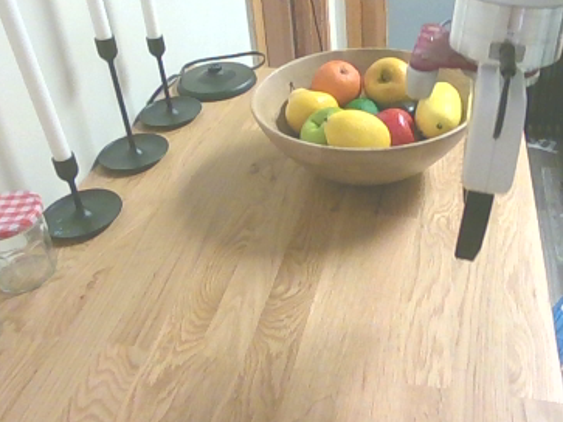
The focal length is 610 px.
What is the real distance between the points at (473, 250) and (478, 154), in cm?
13.0
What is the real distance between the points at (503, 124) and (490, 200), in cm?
9.4
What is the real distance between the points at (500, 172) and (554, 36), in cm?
11.0
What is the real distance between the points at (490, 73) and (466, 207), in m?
0.114
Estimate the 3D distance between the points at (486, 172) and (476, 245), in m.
0.112
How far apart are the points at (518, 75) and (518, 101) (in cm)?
4.1
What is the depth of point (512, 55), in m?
0.444
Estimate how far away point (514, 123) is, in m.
0.416
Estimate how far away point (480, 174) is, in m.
0.433
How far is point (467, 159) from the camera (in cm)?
43.2
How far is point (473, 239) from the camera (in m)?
0.516
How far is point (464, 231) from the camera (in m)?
0.513
